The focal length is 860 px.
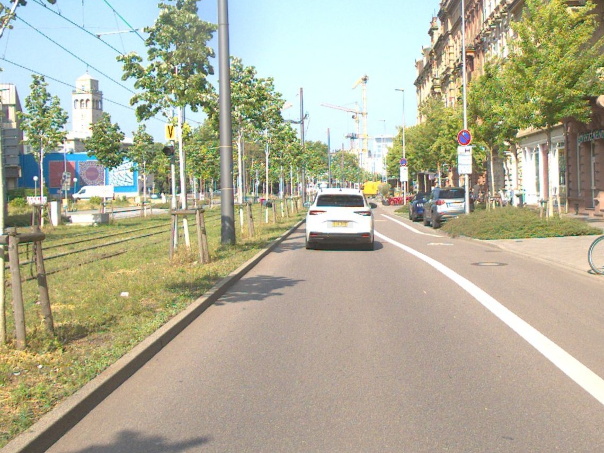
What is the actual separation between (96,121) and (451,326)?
4132cm

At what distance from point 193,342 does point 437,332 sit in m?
2.61

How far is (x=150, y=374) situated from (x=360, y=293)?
5880 mm

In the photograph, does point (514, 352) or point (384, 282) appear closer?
point (514, 352)

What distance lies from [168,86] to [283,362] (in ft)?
35.8

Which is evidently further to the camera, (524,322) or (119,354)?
(524,322)

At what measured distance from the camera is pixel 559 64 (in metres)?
25.5

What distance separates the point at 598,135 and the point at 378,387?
31718 mm

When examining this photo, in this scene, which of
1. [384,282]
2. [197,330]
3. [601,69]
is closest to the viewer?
[197,330]

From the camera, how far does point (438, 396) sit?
6.44m

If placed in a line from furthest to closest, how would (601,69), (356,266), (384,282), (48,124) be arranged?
(48,124)
(601,69)
(356,266)
(384,282)

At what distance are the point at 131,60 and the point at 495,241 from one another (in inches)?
468

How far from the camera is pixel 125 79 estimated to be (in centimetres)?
1786

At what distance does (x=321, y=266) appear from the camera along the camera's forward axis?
57.7 ft

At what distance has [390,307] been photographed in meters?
11.3

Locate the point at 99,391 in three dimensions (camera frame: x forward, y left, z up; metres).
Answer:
(6.35, 1.46, -1.13)

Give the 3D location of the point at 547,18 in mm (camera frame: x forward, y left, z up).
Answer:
(26524, -7793, 6281)

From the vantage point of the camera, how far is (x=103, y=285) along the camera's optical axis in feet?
47.9

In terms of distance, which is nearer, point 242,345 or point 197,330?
point 242,345

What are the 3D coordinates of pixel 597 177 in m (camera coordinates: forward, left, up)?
(36.43, -12.87, 2.02)

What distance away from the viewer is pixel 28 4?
8584mm

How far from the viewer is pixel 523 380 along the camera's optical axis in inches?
274

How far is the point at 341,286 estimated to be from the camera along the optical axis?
1373 centimetres
